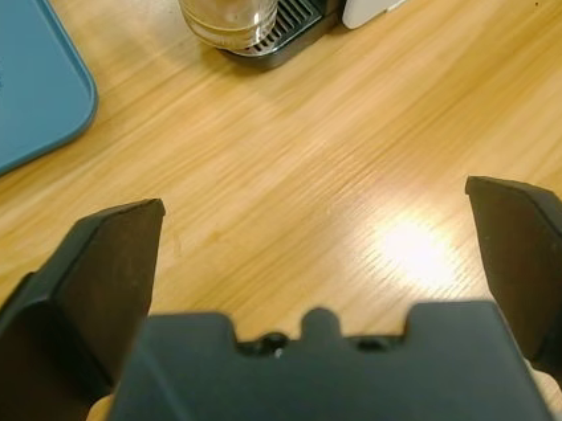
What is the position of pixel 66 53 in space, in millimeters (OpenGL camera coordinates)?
(-150, 110, -294)

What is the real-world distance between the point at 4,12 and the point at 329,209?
0.273 metres

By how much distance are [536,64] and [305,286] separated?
273 mm

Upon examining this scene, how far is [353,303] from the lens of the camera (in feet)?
0.870

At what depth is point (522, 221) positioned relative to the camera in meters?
0.089

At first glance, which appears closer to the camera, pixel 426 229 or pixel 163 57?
pixel 426 229

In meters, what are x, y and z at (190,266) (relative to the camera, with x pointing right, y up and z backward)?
(-0.060, -0.038, -0.265)

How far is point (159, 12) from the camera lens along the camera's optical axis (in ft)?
1.023

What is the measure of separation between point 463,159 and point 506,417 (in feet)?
0.946

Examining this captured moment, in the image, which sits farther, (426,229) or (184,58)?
(184,58)

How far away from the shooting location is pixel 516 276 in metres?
0.090

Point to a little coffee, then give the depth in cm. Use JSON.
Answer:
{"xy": [224, 16], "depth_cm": 24.9}

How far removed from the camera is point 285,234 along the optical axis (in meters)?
0.274

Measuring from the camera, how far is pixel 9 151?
274 millimetres

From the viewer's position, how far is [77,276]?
0.081m

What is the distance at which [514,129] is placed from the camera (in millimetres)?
308

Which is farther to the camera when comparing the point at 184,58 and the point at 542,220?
the point at 184,58

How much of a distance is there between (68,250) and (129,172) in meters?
0.205
